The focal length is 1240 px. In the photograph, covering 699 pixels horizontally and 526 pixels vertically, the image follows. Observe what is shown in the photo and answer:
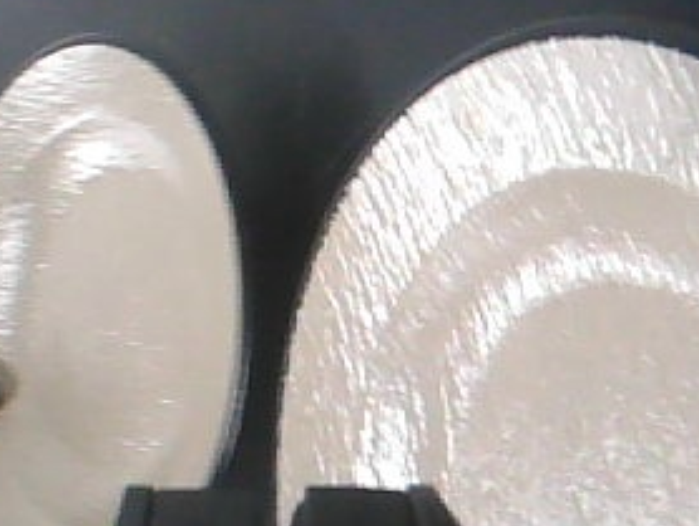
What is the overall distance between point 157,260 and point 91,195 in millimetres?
63

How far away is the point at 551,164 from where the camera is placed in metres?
0.273

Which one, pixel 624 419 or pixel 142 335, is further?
pixel 142 335

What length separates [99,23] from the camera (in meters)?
0.593

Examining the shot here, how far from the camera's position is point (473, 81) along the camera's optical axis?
0.287 meters

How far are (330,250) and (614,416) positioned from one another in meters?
0.100

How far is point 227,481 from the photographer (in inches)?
16.68

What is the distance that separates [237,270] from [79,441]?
0.138 m

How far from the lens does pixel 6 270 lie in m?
0.533

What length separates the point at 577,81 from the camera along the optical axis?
26.0cm

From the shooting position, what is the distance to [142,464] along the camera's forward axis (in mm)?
454

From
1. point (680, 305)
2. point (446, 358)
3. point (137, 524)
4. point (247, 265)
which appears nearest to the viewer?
point (137, 524)

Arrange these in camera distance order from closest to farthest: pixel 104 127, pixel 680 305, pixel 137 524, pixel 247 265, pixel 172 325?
pixel 137 524 → pixel 680 305 → pixel 247 265 → pixel 172 325 → pixel 104 127

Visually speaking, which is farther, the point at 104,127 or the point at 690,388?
the point at 104,127

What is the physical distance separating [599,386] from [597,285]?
2.2 centimetres

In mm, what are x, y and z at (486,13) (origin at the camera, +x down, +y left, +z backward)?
(-72, -39, -361)

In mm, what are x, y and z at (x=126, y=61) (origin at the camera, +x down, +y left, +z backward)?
(-75, 83, -460)

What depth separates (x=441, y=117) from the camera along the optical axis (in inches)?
11.72

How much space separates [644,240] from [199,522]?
0.172 m

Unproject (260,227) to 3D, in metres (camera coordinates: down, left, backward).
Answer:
(-0.013, 0.033, -0.454)

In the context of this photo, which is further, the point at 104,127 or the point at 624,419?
the point at 104,127

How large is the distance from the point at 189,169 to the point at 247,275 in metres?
0.047

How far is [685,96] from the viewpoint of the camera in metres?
0.236
